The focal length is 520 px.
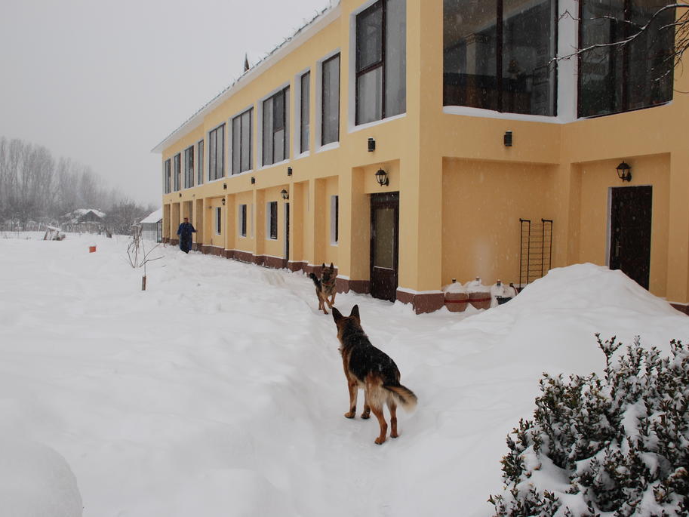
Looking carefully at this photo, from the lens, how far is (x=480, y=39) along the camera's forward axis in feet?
36.0

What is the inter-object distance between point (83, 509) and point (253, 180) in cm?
1884

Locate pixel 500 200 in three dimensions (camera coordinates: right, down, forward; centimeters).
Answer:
(336, -125, 1119)

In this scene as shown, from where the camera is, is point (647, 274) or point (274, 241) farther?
point (274, 241)

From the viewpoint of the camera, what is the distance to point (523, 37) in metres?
11.3

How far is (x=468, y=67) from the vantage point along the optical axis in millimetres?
10769

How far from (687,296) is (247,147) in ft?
57.3

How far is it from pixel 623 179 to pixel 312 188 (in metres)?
8.32

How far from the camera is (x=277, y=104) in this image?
19176 millimetres

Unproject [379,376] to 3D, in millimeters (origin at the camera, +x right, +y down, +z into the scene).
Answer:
(296, 982, 4345)

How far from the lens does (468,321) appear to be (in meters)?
8.41

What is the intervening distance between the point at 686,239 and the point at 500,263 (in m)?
3.43

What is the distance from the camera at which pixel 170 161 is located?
38.3 metres

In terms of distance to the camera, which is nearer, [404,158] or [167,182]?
[404,158]

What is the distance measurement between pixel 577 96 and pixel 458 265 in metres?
4.58

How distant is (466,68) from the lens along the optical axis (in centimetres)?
1075

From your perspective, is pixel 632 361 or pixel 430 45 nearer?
pixel 632 361

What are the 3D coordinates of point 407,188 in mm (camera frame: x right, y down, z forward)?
(1245, -1397, 10358)

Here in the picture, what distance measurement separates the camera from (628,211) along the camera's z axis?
35.0ft

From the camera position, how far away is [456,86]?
416 inches

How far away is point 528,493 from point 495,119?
955 cm

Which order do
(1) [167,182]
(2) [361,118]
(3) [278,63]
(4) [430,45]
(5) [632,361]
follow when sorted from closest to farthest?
(5) [632,361], (4) [430,45], (2) [361,118], (3) [278,63], (1) [167,182]

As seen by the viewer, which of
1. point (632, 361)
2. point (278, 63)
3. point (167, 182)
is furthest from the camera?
point (167, 182)
